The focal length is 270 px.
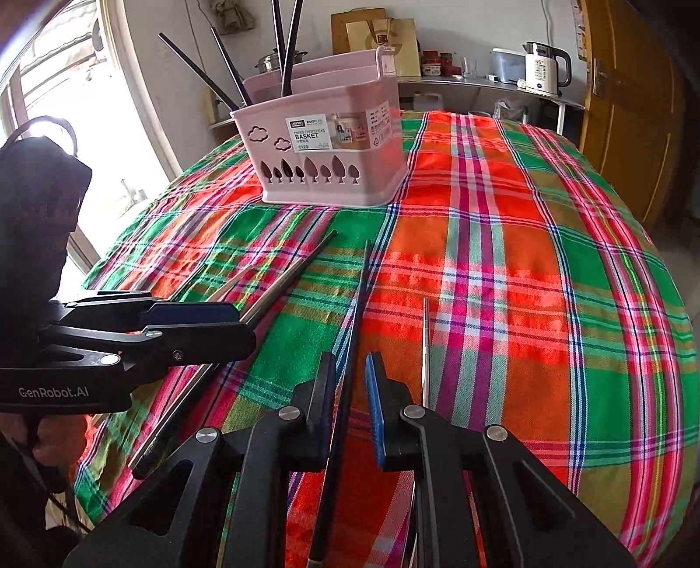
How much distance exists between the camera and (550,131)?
34.2cm

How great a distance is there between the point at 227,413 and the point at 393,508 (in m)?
0.10

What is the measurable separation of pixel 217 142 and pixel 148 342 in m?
1.61

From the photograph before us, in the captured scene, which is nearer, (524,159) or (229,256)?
(229,256)

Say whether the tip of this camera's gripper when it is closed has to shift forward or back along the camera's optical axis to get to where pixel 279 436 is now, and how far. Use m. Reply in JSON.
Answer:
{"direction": "back", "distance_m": 0.061}

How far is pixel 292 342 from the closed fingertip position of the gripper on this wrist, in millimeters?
42

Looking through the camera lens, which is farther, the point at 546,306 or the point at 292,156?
the point at 292,156

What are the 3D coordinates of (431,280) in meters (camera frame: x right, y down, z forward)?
(0.052, -0.008, 0.162)

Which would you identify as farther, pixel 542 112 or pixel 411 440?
pixel 542 112

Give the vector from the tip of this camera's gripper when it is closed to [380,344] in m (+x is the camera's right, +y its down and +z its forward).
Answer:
(0.016, -0.009, 0.013)

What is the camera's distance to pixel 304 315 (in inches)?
6.47

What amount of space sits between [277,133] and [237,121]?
4.9cm

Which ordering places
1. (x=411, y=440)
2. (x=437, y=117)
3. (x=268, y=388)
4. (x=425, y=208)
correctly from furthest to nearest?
(x=437, y=117) → (x=425, y=208) → (x=268, y=388) → (x=411, y=440)

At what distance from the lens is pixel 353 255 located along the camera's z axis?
19.0 cm

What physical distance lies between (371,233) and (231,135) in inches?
61.69

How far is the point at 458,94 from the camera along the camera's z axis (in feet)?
3.44

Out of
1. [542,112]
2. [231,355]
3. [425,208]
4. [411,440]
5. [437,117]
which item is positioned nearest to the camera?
[411,440]

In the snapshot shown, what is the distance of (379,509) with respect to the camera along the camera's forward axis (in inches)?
3.47

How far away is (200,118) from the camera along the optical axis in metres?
1.06

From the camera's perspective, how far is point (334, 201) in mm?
238

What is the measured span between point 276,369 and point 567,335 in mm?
171

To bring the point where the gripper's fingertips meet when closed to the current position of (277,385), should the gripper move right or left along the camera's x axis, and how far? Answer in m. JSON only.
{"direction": "left", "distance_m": 0.040}

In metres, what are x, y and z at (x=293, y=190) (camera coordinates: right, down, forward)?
(-0.054, -0.103, 0.251)

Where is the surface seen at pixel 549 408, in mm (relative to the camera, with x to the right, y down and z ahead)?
(101, 58, 97)

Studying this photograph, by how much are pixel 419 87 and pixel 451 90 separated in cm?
17.6

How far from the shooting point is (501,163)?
0.826 feet

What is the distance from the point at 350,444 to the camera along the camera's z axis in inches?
4.37
